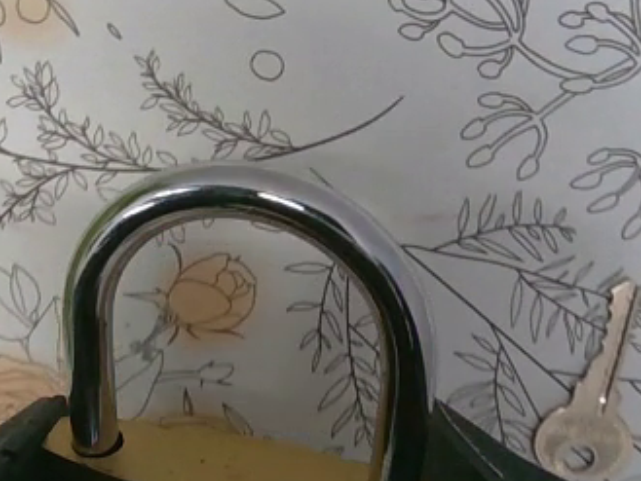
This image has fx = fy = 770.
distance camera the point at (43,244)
Approx. 16 centimetres.

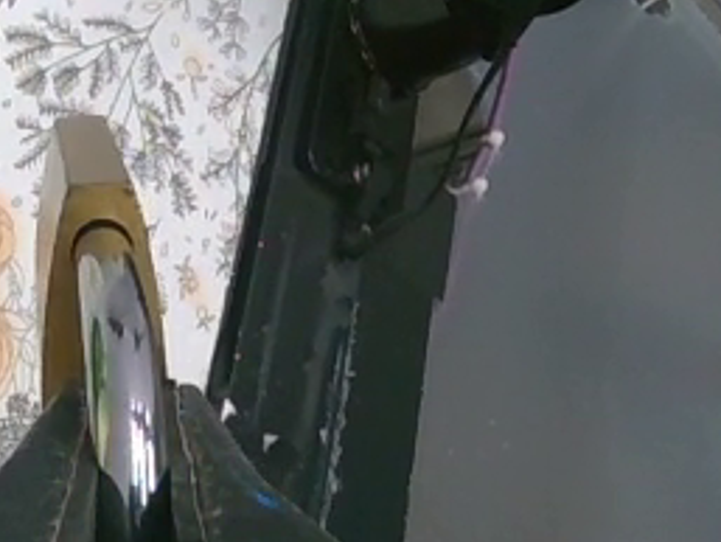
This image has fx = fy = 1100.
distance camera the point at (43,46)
Approx. 41 centimetres.

